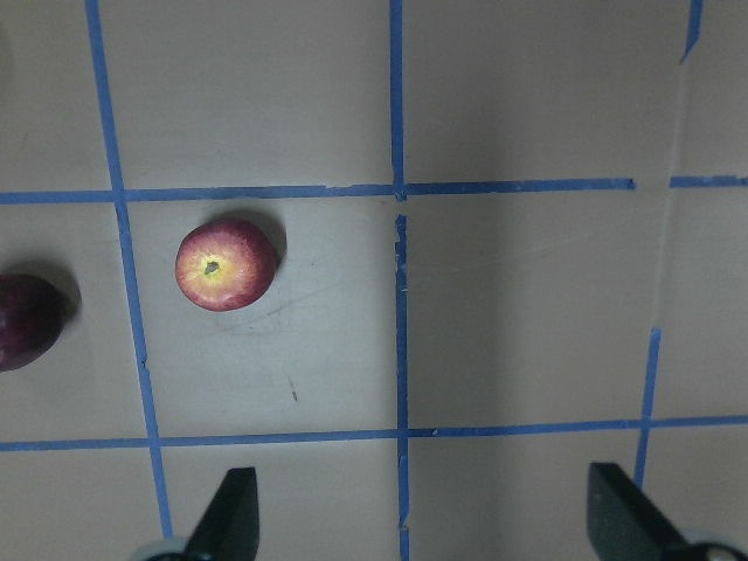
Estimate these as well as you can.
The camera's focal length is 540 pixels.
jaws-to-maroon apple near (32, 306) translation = Left: 29.2 centimetres, up: 0.7 centimetres, forward: 27.5 centimetres
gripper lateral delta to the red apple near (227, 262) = Left: 12.9 centimetres
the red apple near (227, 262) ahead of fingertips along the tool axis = 26.1 centimetres
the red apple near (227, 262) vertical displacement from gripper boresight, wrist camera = Up: 4.4 centimetres
